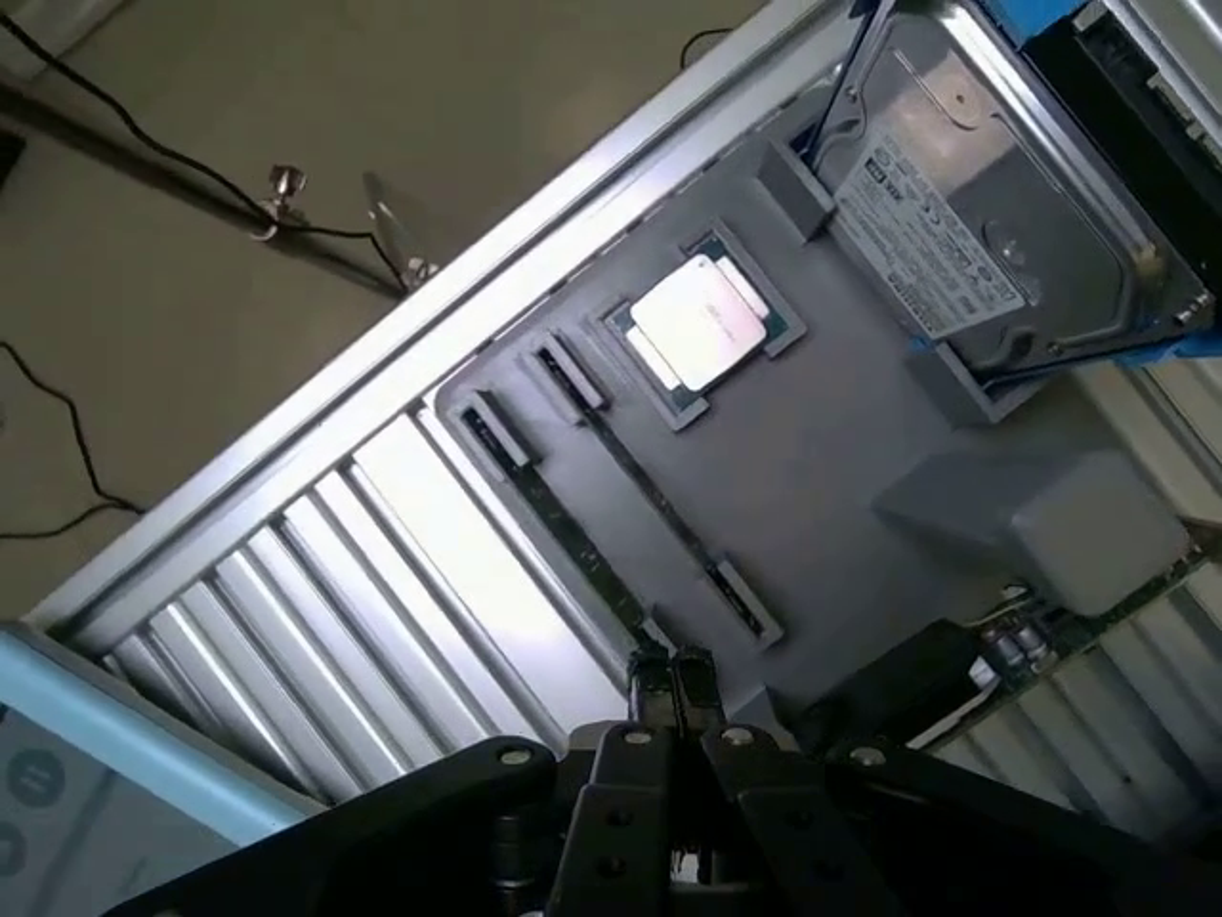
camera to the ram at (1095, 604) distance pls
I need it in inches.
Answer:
6.3
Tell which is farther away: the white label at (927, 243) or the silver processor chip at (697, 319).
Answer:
silver processor chip
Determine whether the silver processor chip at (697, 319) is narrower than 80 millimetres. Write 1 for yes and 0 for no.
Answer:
1
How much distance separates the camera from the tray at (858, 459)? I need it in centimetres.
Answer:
29.6
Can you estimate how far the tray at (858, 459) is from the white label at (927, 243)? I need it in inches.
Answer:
3.8
